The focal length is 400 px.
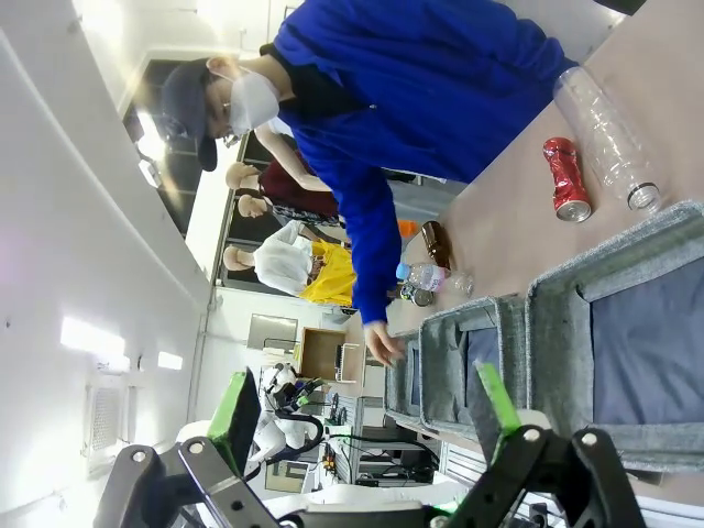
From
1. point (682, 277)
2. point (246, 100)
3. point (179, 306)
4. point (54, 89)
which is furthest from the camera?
point (179, 306)

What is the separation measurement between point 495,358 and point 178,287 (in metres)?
4.18

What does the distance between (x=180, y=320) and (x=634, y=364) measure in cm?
465.0

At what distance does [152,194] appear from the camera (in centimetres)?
319.3

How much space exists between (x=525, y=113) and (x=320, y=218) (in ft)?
5.23

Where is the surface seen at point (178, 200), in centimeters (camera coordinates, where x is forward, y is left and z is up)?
(538.6, 254.4, 104.5)

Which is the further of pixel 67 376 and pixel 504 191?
pixel 67 376

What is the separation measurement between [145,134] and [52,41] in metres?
3.13

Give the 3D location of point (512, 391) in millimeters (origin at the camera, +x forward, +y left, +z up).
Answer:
(517, -225, -168)

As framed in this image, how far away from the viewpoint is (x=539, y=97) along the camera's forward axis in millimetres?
639

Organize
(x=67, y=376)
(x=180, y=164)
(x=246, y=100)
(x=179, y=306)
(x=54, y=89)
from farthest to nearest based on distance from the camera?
(x=180, y=164) > (x=179, y=306) > (x=67, y=376) > (x=54, y=89) > (x=246, y=100)

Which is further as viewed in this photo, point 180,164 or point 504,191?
point 180,164

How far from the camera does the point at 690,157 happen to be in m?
0.31

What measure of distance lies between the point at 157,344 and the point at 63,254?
74.71 inches

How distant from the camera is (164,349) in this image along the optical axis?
382.2cm

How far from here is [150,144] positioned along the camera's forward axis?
423.1cm

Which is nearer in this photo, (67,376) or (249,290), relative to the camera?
(67,376)

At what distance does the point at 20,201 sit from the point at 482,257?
2068 millimetres

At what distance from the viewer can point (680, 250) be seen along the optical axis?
31.5 cm

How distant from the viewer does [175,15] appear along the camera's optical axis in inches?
164.27

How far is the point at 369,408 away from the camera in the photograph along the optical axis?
2516mm

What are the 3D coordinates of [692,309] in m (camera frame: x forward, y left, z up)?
(0.297, -0.343, -0.038)

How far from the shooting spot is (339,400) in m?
2.72
